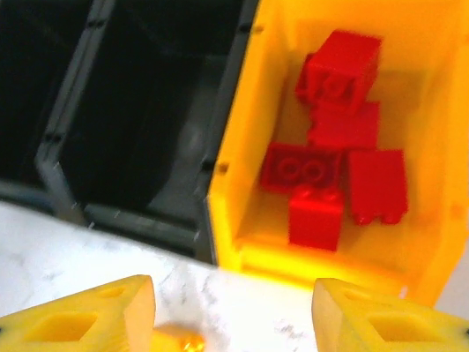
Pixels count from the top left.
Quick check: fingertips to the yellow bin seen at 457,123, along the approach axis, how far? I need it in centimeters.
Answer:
It's 9.0 cm.
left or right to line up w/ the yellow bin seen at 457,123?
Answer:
The yellow bin seen at 457,123? right.
